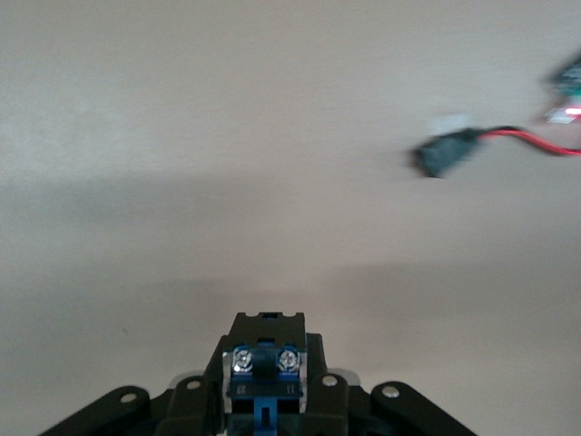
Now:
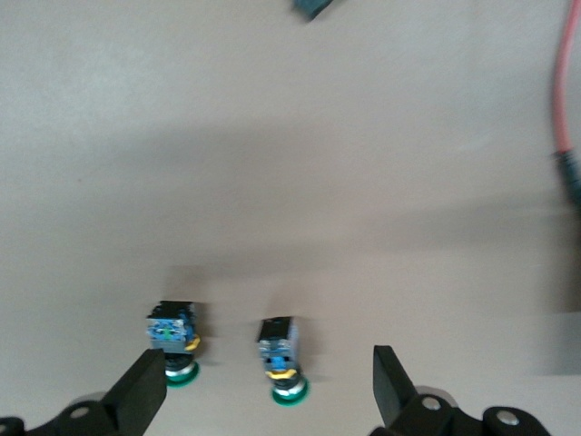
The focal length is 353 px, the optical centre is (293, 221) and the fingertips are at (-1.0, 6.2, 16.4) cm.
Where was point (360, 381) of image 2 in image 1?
out of view
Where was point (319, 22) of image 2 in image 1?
[439, 178]
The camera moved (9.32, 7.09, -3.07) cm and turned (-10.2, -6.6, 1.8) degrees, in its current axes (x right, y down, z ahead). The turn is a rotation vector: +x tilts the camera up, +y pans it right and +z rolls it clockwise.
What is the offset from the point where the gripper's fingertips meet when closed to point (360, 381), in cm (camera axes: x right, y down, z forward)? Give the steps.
Match in image 1: out of view, so can't triangulate
Estimated depth ≈ 35.6 cm
Right of the camera ≈ 6.9 cm
Down from the camera ≈ 16.3 cm
Offset = (right, down, depth) − fingertips = (6.9, 16.3, 35.6) − (-1.0, 6.2, 16.4) = (7.9, 10.1, 19.2) cm
Is that point where the fingertips would close? no
